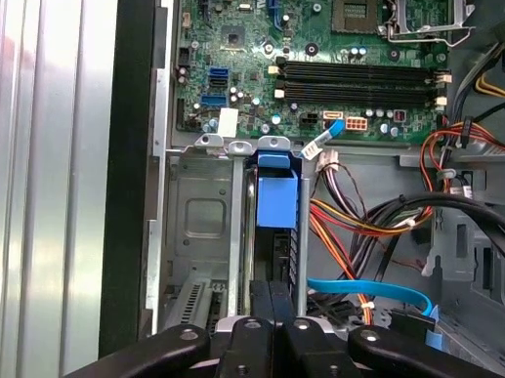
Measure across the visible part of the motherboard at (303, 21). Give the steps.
Physical span ≈ 22.6 cm
Edge pixels: (180, 16), (431, 27)
Apparent span = sqrt((431 - 180)^2 + (27 - 16)^2) = 251 px
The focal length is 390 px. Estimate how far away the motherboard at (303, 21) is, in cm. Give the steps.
Depth = focal length * physical span / apparent span = 390 * 22.6 / 251 = 35.1 cm
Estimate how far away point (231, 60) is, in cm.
35.4
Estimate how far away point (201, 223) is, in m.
0.363
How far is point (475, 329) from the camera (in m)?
0.302
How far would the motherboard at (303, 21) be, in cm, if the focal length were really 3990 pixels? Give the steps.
Depth = focal length * physical span / apparent span = 3990 * 22.6 / 251 = 359.3 cm
